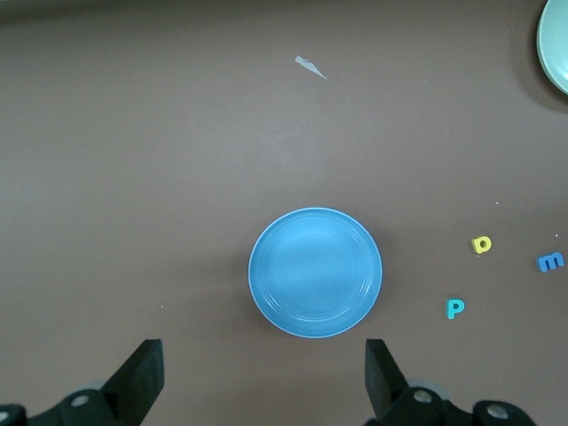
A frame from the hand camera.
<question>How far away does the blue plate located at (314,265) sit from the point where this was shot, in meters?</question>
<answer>Approx. 0.524 meters</answer>
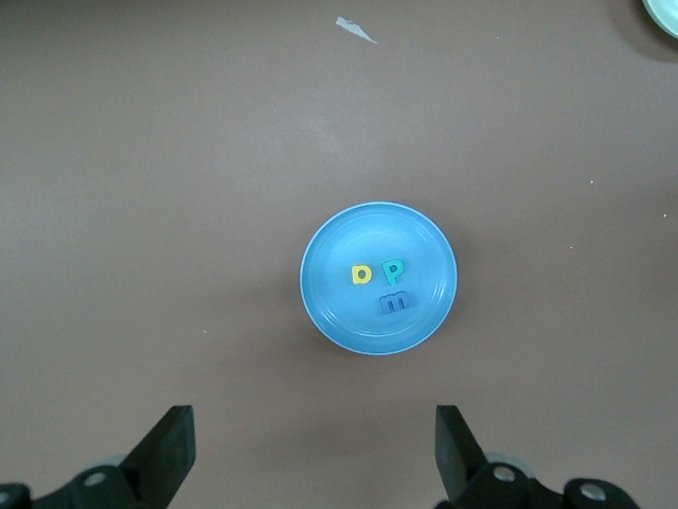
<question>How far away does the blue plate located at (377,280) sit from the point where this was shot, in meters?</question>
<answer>Approx. 0.534 meters</answer>
